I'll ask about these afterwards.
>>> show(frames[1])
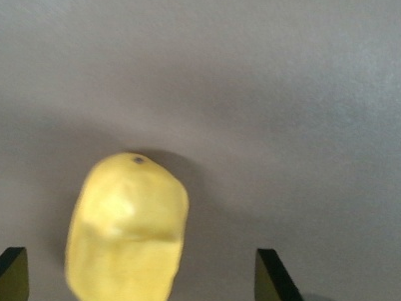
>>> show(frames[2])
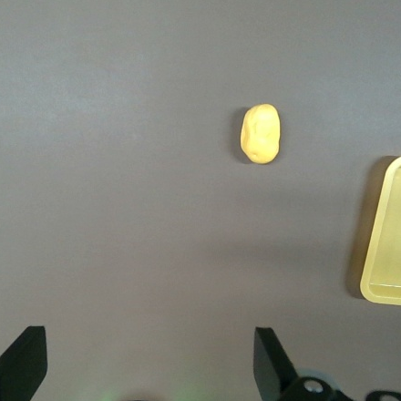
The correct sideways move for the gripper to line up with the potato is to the right.
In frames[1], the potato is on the left.
